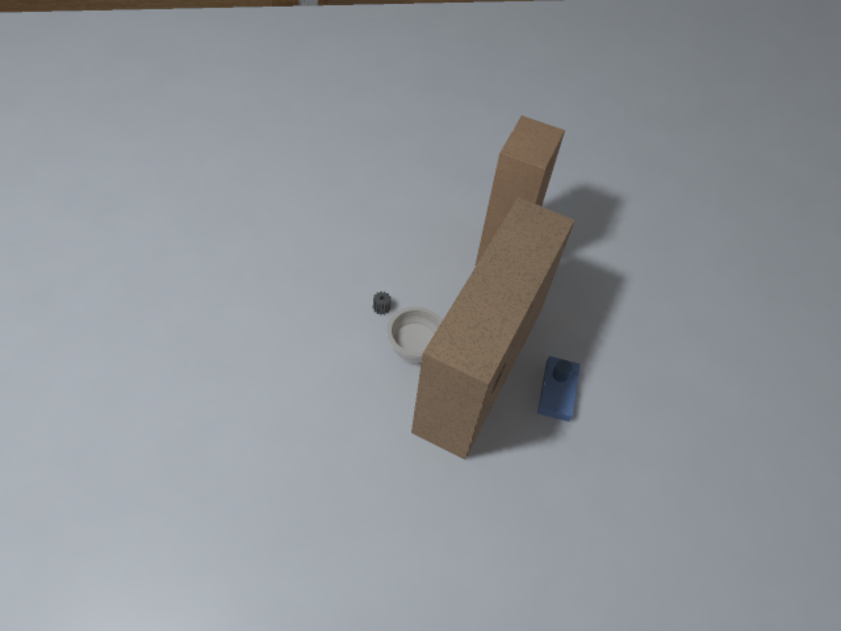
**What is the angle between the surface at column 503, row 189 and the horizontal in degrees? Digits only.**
90

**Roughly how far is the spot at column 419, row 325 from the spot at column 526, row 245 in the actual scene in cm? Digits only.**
17

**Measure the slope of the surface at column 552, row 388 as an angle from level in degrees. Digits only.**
1

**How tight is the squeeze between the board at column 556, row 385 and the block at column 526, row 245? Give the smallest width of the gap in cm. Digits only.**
3

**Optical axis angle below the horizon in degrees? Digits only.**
55

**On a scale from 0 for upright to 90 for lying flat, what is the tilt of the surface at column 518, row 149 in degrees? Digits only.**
90

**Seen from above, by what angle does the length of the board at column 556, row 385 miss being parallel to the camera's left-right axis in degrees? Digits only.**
76

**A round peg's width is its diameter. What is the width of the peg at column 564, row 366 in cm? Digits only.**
2

